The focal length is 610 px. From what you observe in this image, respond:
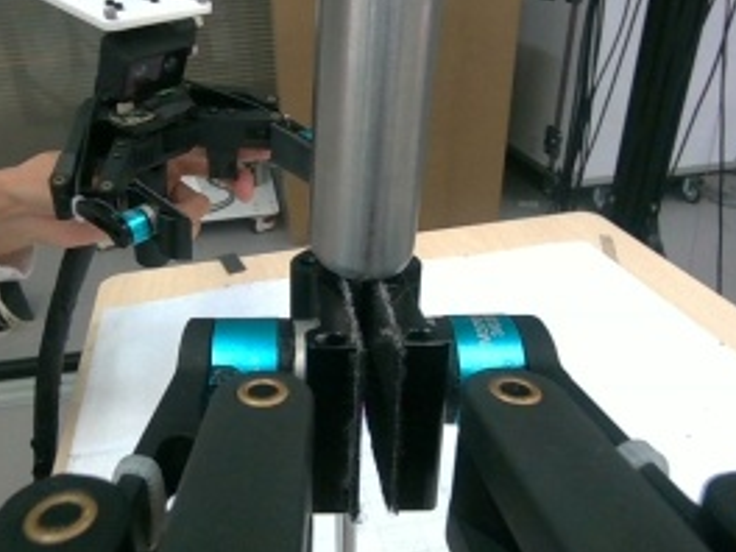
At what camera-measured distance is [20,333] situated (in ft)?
5.49

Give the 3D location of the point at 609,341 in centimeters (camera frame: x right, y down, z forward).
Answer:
(19.2, 5.3, 52.0)

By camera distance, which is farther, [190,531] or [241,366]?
[241,366]

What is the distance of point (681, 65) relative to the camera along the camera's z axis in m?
1.33

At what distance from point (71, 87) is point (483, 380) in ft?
9.17

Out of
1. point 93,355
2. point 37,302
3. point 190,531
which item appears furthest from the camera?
point 37,302

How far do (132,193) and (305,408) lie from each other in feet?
0.75

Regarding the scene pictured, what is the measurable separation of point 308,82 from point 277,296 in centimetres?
146.9

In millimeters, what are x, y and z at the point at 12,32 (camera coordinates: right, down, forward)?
(-1430, -987, 2262)

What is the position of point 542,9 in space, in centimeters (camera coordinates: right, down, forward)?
(60.9, -94.7, 223.9)

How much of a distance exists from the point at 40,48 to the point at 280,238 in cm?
131.5

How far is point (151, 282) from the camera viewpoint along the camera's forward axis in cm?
61.8

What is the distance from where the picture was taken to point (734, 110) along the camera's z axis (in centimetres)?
231.5

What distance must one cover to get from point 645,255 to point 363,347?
65.8 centimetres

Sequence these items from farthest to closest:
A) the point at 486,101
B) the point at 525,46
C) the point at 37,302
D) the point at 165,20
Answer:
the point at 525,46 → the point at 486,101 → the point at 37,302 → the point at 165,20

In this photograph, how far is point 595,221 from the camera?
757mm

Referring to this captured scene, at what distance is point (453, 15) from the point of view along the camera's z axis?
6.229ft

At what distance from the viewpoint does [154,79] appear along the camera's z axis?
1.004ft

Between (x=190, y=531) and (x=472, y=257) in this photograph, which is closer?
(x=190, y=531)

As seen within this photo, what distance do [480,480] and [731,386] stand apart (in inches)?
18.48

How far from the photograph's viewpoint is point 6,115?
2.39m

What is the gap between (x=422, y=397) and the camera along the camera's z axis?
0.08 m

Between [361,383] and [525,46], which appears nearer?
[361,383]
